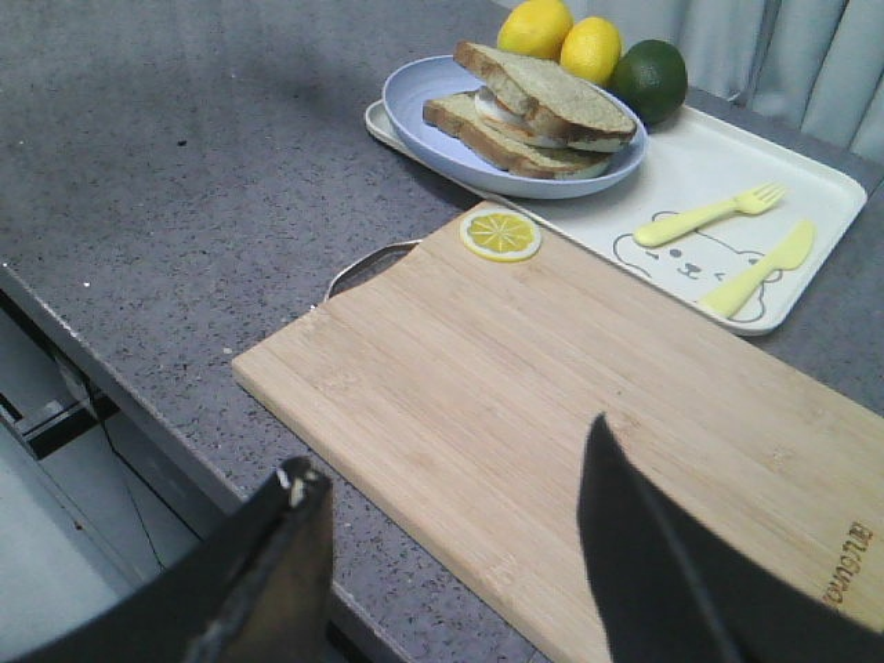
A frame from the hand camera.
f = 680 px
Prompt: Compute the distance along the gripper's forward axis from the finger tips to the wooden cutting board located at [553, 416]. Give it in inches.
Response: 9.2 inches

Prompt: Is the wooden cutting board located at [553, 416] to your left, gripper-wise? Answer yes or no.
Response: no

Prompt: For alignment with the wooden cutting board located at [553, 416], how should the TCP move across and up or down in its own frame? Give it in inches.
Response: 2.3 inches to the right, then 4.4 inches down

